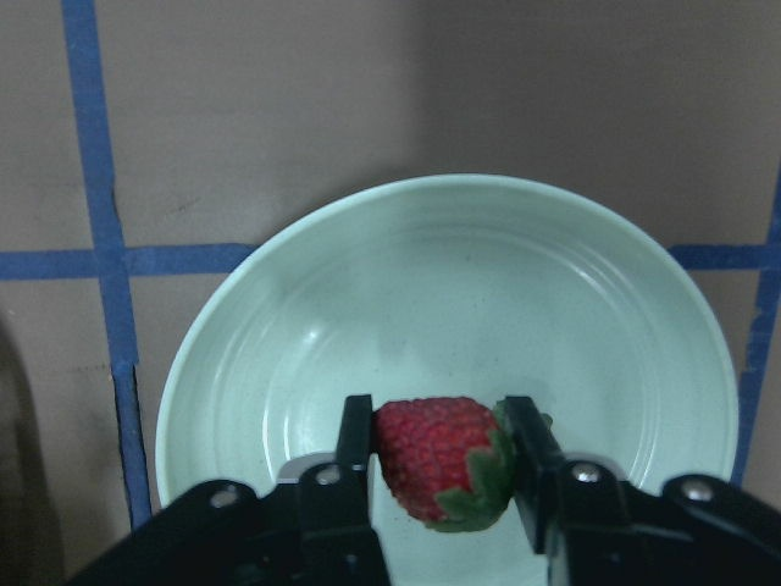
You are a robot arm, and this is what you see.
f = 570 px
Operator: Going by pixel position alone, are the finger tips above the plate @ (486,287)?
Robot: no
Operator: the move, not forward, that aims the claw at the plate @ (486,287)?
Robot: 17 millimetres right; 31 millimetres up
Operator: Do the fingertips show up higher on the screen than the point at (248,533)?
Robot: yes
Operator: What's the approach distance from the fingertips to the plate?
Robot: 47 millimetres
